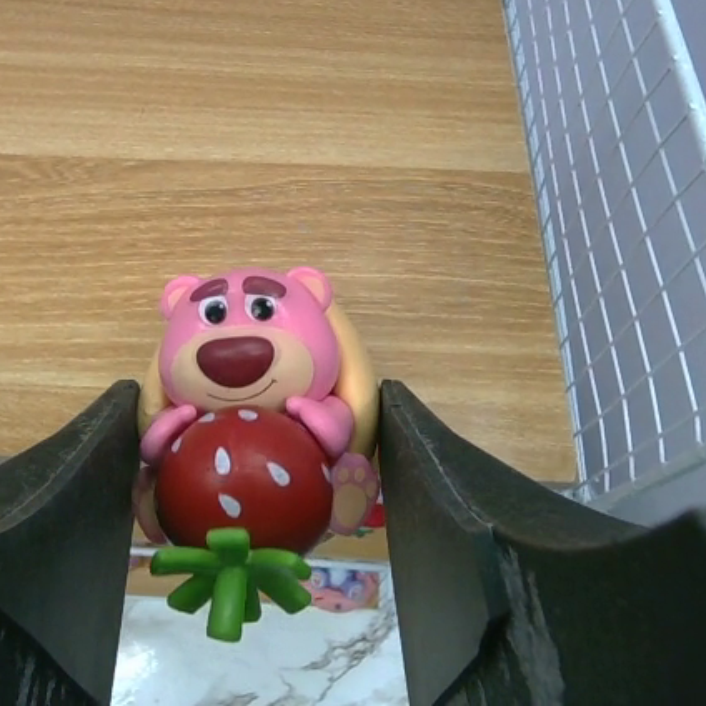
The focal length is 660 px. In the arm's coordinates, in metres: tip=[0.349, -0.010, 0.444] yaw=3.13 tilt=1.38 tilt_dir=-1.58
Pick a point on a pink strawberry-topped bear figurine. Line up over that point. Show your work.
Pink strawberry-topped bear figurine: at (257, 340)
Where the gripper would land: (262, 396)
Gap right in the image ≈ 0.000 m
Gap up in the image ≈ 0.001 m
Image right, in the arm's axes = (cos(yaw), sin(yaw)) = (cos(3.13), sin(3.13)) = (-1.000, 0.012)
Image up, in the arm's axes = (-sin(yaw), cos(yaw)) = (-0.012, -1.000)
Move = gap right * image right + gap up * image up = 0.000 * (-1.000, 0.012) + 0.001 * (-0.012, -1.000) = (0.000, -0.001) m
Target = tip + move = (0.349, -0.010) + (0.000, -0.001) = (0.349, -0.011) m
Distance to move = sqrt(0.000^2 + (-0.001)^2) = 0.001 m
Already lined up (within 0.02 m)? 0.001 < 0.02, so yes
